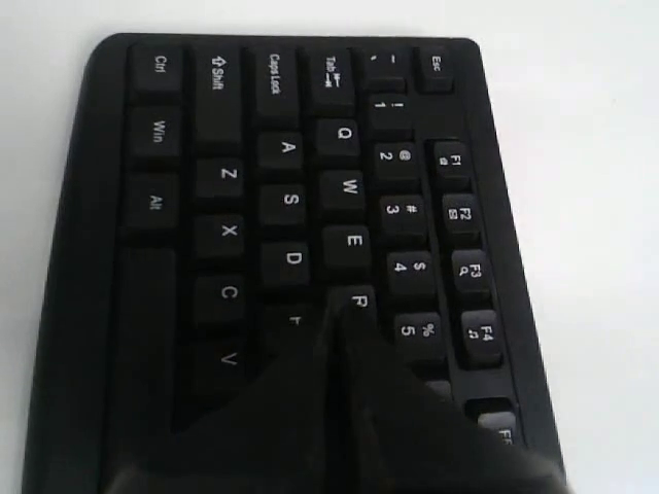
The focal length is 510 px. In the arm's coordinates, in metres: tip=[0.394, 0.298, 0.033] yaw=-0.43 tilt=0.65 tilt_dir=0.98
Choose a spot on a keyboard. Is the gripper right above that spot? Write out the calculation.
Keyboard: pixel (257, 182)
Going straight down, the gripper lands at: (322, 369)
Gap right in the image ≈ -0.021 m
Gap up in the image ≈ 0.055 m
Image right, in the arm's axes = (cos(yaw), sin(yaw)) = (cos(-0.43), sin(-0.43)) = (0.909, -0.417)
Image up, in the arm's axes = (-sin(yaw), cos(yaw)) = (0.417, 0.909)
Move = gap right · image right + gap up · image up = -0.021 · (0.909, -0.417) + 0.055 · (0.417, 0.909) = (0.004, 0.059) m
New position = tip + move = (0.394, 0.298) + (0.004, 0.059) = (0.398, 0.357) m
Distance to move = √(0.004² + 0.059²) = 0.059 m
Lined up (within 0.02 m)? 0.059 ≥ 0.02, so no
